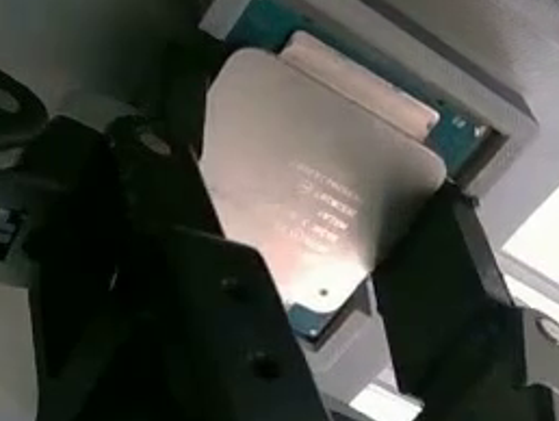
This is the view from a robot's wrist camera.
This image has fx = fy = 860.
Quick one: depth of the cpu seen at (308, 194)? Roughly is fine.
Looks like 14 cm.

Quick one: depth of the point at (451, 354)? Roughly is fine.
Looks like 13 cm.

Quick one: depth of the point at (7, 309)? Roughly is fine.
Looks like 18 cm.

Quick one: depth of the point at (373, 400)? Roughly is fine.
Looks like 19 cm.

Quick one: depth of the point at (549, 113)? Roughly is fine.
Looks like 16 cm.

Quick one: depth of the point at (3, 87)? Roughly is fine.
Looks like 11 cm.

